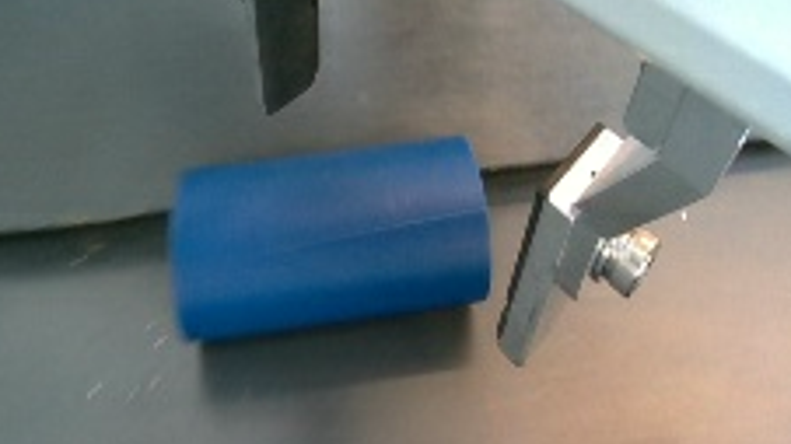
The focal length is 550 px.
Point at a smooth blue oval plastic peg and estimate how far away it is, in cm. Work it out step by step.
Position in the image: (362, 232)
Opposite edges: (174, 258), (483, 219)
Size in pixels = √((483 - 174)² + (258 - 219)²) = 311 px
True size ≈ 9.6 cm
Depth = focal length · true size / size in pixels = 550 · 9.6 / 311 = 17.0 cm
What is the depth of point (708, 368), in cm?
18.0
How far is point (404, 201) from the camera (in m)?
0.173
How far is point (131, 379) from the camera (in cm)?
18.5
